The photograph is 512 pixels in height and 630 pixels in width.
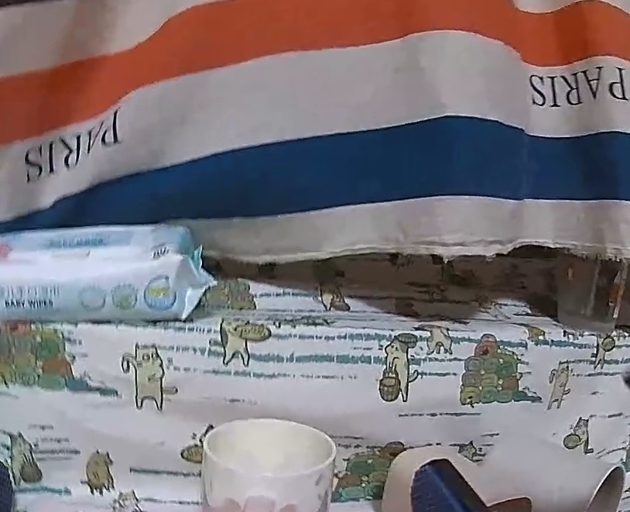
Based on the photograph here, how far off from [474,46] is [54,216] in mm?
414

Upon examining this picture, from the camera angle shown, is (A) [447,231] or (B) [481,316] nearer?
(A) [447,231]

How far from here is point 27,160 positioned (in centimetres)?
38.0

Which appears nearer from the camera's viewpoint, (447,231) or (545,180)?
(447,231)

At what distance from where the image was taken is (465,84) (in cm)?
36.5

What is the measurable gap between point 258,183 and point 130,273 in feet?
0.459

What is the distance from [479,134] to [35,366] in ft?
1.298

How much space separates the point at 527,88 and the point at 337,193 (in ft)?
0.780

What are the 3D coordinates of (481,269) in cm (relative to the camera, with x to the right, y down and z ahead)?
(21.3, 1.1, 58.3)

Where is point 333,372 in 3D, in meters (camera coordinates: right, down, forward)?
(0.016, 0.089, 0.362)

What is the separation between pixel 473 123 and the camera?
1.197 ft

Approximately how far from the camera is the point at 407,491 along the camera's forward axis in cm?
31.0

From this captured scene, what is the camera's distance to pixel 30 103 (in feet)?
1.184

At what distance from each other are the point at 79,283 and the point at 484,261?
47.5 cm

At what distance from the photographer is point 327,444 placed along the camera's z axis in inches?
11.23

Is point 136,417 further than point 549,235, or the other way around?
point 549,235

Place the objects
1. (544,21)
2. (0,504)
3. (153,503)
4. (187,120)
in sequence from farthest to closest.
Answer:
1. (544,21)
2. (187,120)
3. (153,503)
4. (0,504)

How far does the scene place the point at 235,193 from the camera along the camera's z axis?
41.0 centimetres

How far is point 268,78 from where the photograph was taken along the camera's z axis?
39.1 cm

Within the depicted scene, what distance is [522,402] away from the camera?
416 millimetres

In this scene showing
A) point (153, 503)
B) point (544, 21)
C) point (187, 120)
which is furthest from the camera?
point (544, 21)

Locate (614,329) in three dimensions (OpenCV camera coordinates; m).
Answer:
(0.349, 0.067, 0.463)

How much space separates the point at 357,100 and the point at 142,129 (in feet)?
0.623
